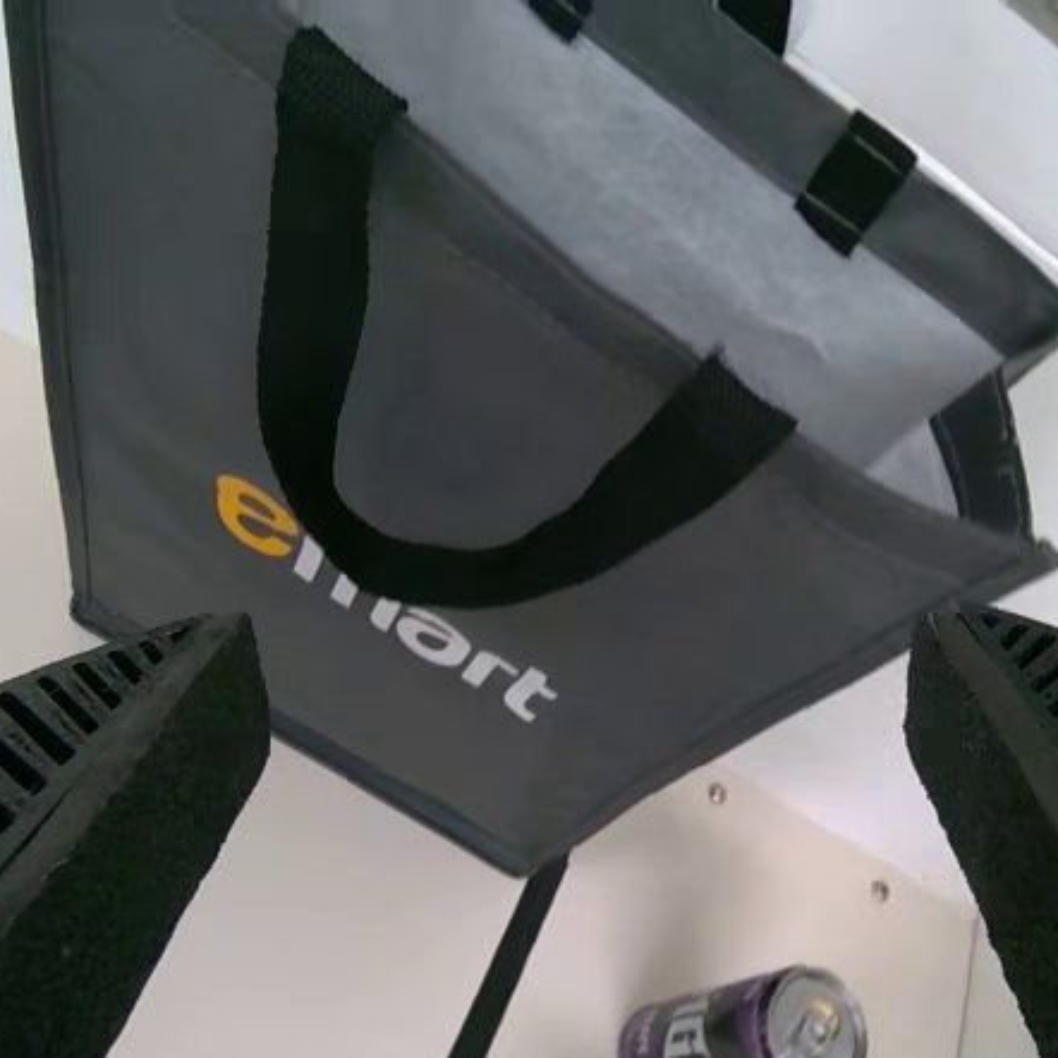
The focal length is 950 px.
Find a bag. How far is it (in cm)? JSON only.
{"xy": [173, 360], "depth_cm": 30.7}
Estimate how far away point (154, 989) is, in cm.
43.9
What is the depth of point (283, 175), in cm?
22.0
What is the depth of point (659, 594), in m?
0.298
